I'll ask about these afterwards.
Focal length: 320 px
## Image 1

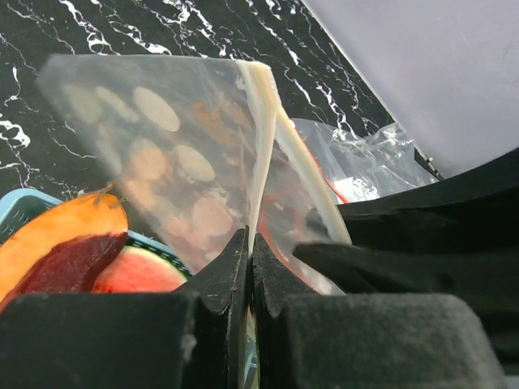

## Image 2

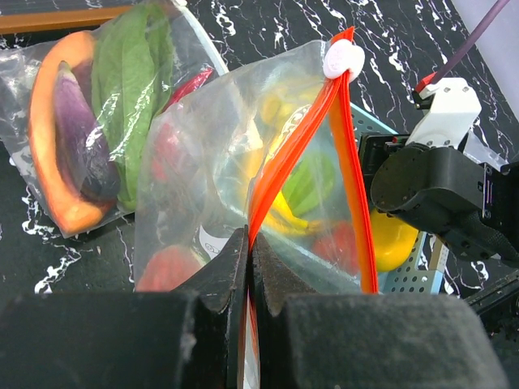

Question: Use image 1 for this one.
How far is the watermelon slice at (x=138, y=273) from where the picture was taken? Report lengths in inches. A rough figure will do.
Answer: roughly 12 inches

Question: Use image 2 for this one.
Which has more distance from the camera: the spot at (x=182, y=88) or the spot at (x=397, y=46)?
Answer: the spot at (x=397, y=46)

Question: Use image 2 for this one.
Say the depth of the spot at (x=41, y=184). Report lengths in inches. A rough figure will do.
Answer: roughly 13 inches

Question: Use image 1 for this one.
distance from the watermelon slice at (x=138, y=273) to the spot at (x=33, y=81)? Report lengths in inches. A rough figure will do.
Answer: roughly 11 inches

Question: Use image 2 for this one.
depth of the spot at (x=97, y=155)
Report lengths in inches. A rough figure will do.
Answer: roughly 13 inches

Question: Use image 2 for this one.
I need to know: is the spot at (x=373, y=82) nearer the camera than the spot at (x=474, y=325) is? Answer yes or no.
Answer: no

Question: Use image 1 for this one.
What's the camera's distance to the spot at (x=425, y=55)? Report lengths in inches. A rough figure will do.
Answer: roughly 23 inches

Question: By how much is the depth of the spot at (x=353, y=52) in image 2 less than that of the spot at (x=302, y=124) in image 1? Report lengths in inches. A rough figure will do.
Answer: 16 inches

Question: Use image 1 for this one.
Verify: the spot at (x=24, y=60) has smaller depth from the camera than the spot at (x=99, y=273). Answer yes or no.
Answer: no

